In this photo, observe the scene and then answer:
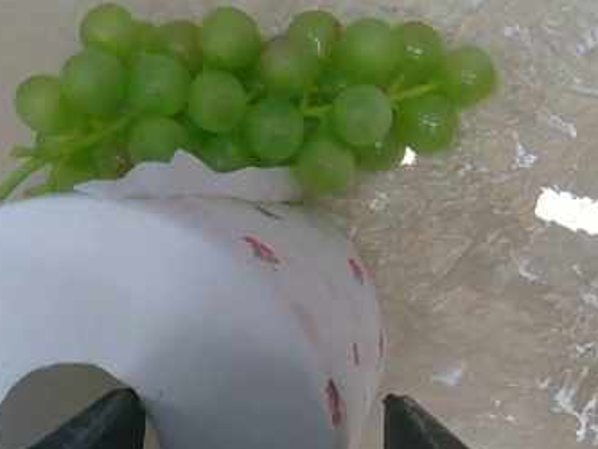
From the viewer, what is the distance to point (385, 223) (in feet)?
0.785

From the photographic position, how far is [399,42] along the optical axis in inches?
8.29

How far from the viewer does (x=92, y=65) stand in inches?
8.17

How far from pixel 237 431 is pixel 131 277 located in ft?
0.119

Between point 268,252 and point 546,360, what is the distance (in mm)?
126

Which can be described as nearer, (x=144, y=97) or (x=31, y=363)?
(x=31, y=363)

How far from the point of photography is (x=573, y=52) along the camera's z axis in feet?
0.736

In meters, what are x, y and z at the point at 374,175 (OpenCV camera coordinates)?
(0.025, -0.016, 0.239)

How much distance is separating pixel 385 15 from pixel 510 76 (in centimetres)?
4.5

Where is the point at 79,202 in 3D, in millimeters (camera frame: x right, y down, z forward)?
(-43, -4, 138)

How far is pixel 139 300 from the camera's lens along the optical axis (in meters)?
0.135

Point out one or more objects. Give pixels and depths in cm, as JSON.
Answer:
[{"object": "bare white paper towel roll", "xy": [164, 340], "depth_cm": 13.4}]

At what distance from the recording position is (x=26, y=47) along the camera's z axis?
0.869ft

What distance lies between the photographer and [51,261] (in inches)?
5.47

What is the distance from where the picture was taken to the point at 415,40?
217 millimetres

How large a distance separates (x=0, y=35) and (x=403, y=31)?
15.1 cm

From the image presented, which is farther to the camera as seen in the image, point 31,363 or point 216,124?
point 216,124
